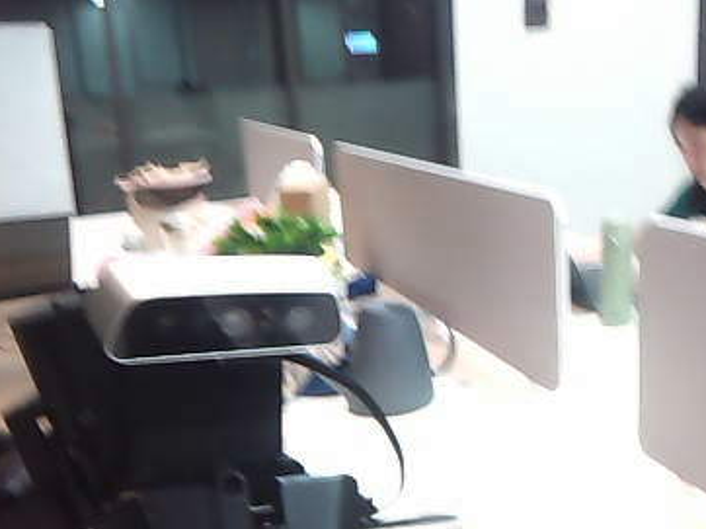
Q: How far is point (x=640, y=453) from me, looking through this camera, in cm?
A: 119.4
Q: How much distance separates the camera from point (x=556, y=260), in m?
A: 1.310
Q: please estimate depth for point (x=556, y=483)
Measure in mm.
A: 1134
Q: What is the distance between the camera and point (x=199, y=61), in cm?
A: 480.3
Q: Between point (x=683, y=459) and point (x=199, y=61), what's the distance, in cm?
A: 414.7
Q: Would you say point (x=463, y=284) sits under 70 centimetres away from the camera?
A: no
